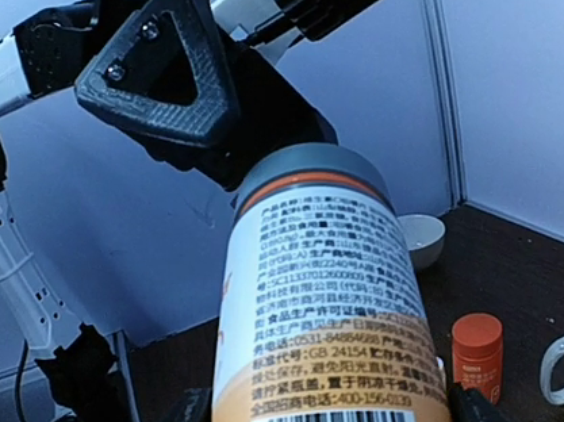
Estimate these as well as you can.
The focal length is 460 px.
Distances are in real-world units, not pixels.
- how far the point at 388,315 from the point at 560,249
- Around 71.7 centimeters.
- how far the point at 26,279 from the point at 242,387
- Around 46.4 centimeters.
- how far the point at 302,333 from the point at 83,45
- Around 25.2 centimeters.
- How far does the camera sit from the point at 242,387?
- Around 8.2 centimeters.
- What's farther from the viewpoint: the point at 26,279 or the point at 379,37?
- The point at 379,37.
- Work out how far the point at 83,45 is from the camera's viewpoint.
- Around 26.0 centimeters.
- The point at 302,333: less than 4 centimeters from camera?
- No.
